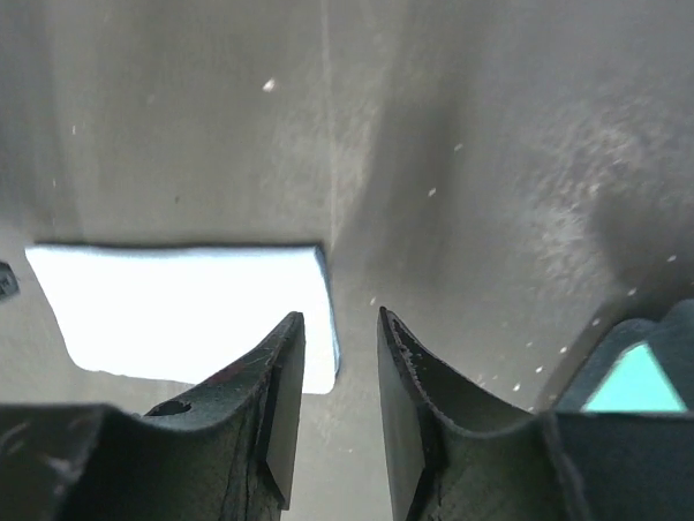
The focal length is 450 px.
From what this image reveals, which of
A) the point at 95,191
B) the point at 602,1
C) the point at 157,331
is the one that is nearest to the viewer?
the point at 602,1

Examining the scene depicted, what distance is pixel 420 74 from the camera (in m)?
0.14

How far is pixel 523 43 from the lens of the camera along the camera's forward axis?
124 millimetres

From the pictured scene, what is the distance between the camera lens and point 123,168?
17.6 cm

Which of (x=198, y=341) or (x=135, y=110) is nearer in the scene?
(x=135, y=110)

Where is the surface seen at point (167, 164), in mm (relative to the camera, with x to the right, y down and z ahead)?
(-67, -36, 170)

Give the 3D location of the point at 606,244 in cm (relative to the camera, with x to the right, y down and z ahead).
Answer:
(8.2, -0.5, 14.1)

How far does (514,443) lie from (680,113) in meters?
0.13

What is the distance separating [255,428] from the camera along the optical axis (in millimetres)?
70

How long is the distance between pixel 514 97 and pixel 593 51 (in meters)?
0.02

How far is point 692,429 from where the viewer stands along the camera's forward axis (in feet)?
0.11

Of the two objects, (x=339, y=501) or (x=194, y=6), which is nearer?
(x=194, y=6)

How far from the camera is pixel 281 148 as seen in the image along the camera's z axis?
156 millimetres

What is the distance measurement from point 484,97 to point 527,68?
14mm

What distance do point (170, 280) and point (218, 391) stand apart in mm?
120

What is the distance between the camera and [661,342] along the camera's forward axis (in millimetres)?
121

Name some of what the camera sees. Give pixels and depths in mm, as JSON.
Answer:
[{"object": "cloth", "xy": [180, 301], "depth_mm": 194}]

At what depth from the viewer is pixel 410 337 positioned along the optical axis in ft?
0.40
